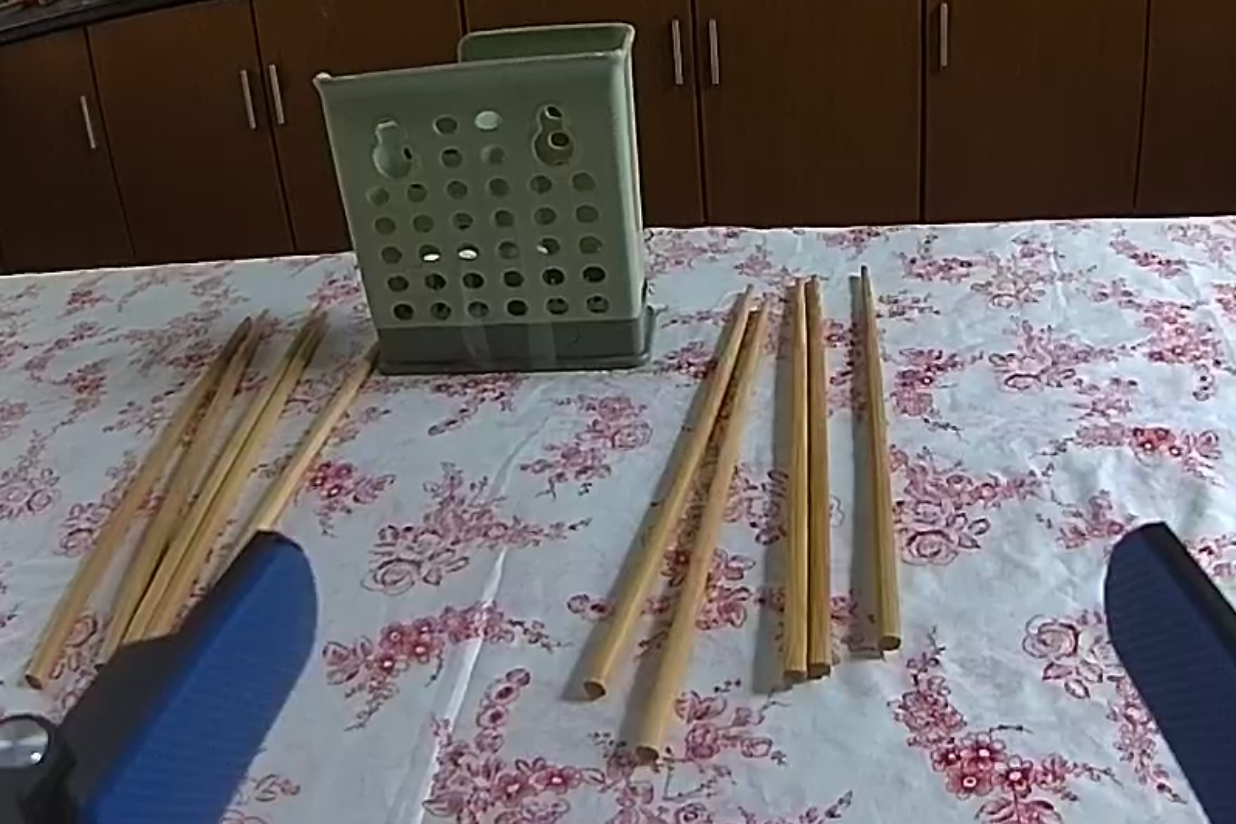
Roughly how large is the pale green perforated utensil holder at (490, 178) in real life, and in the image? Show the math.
Actual span ≈ 15.4 cm
Edges: (473, 33), (497, 368)
Apparent span = √((497 - 473)² + (368 - 33)²) = 336 px
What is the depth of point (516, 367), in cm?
42.4
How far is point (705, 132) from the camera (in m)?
1.572
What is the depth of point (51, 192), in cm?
156.6
